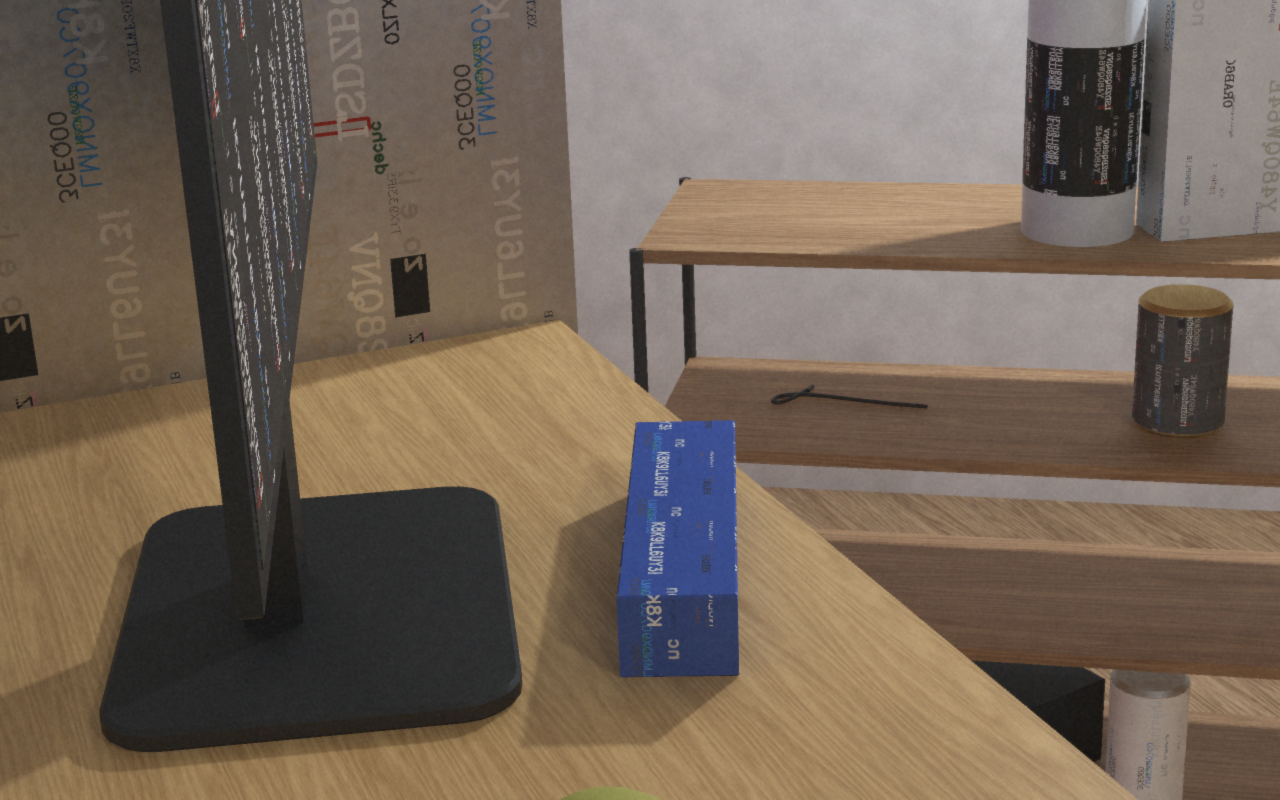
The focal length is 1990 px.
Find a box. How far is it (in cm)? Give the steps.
Pixel: (680, 553)
Edge pixels: (622, 549), (736, 547)
Size in the image = √((736 - 622)² + (549 - 547)²) = 114 px
Real size ≈ 4.9 cm
Depth = focal length · real size / size in the image = 1990 · 4.9 / 114 = 85.5 cm
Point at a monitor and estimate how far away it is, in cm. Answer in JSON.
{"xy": [364, 565], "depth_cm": 90.9}
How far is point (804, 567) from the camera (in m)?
0.912
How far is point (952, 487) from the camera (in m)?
3.185
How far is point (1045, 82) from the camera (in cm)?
151.2
